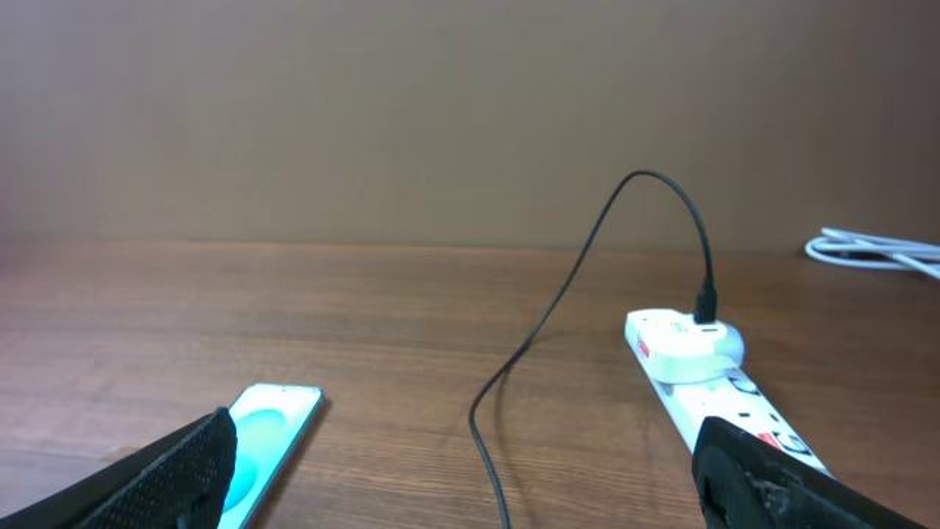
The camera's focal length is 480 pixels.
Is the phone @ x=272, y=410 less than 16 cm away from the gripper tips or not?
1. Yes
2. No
2
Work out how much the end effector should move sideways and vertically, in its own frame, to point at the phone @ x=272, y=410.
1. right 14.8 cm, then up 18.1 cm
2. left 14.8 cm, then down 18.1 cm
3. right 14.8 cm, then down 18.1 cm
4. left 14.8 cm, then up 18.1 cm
2
